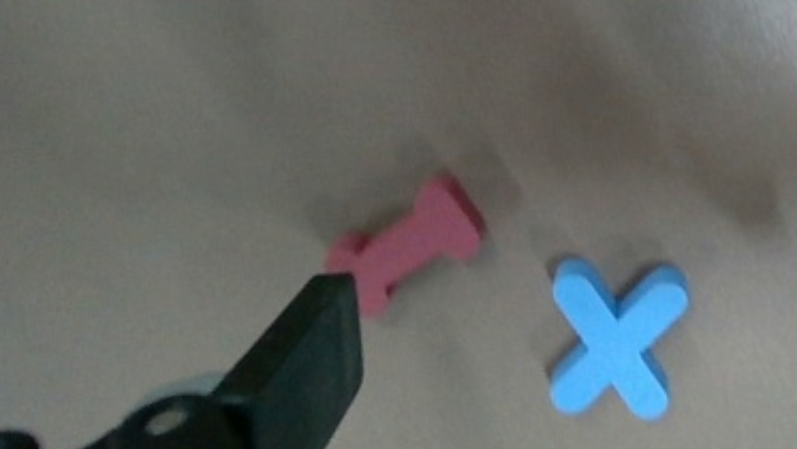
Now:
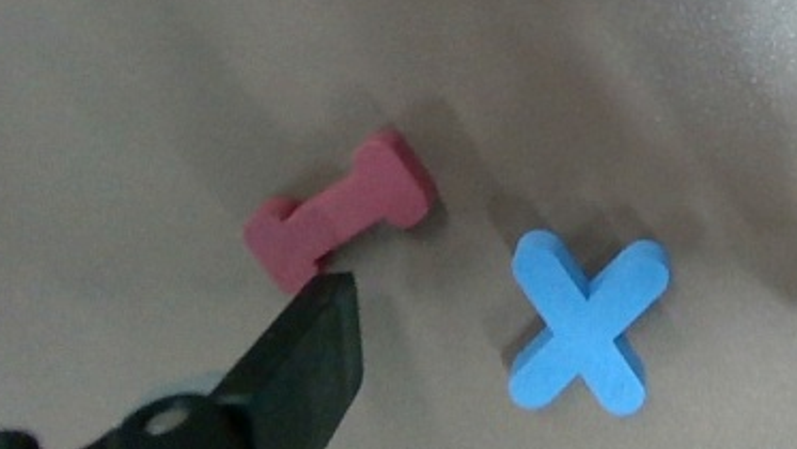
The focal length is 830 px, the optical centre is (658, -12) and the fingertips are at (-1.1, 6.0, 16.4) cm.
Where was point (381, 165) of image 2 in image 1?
[437, 203]
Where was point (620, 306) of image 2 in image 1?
[646, 324]
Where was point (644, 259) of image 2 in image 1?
[665, 284]
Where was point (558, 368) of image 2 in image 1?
[593, 379]
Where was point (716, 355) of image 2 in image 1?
[730, 367]
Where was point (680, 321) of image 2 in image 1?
[698, 337]
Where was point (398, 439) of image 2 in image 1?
[458, 442]
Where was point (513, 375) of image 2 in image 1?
[554, 385]
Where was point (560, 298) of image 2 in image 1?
[594, 317]
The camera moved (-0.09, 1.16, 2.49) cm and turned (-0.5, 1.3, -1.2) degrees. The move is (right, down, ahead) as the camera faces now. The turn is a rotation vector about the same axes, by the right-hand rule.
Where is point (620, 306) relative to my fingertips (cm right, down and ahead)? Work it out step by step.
In image 1: (646, 324)
Lens distortion: small
Corrected for the turn = (646, 324) rotated by (0.5, -1.3, 1.2) degrees = (620, 315)
Parallax in y = 315 - 306 = 9 px, too small to triangulate
Estimated depth ~ 15.1 cm
Right of the camera = (x - centre x) * depth / focal length = (620 - 658) * 15.1 / 830 = -0.7 cm
Down from the camera = (y - centre y) * depth / focal length = (306 - (-12)) * 15.1 / 830 = 5.8 cm
Offset = (right, down, depth) - fingertips = (-0.7, 5.8, 15.1) - (-1.1, 6.0, 16.4) = (0.4, -0.2, -1.3) cm
Would the fingertips close on that exact spot? yes
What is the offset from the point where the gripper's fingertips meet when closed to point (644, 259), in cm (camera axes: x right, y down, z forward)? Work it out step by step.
In image 1: (665, 284)
Lens distortion: small
Corrected for the turn = (665, 284) rotated by (0.5, -1.3, 1.2) degrees = (640, 276)
Parallax in y = 276 - 259 = 17 px
Pixels from centre = 276 - (-12) = 288 px
Depth = (focal length * move down - pixels from centre * move ahead) / parallax = (830 * 1.16 - 288 * 2.49) / 17 = (962.8 - 717.12) / 17 = 245.68 / 17 = 14.5 cm
Right of the camera = (x - centre x) * depth / focal length = (644 - 658) * 14.5 / 830 = -0.2 cm
Down from the camera = (y - centre y) * depth / focal length = (259 - (-12)) * 14.5 / 830 = 4.7 cm
Offset = (right, down, depth) - fingertips = (-0.2, 4.7, 14.5) - (-1.1, 6.0, 16.4) = (0.9, -1.3, -1.9) cm
Would the fingertips close on that exact spot? maybe
